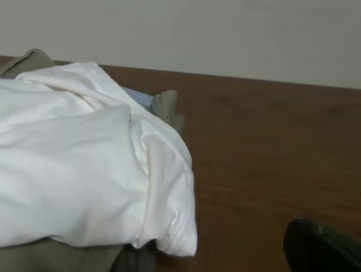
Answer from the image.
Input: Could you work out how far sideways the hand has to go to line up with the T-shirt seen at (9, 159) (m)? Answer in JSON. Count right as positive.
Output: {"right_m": -0.085}
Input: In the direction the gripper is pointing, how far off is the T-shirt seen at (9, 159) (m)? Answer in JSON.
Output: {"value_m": 0.106}
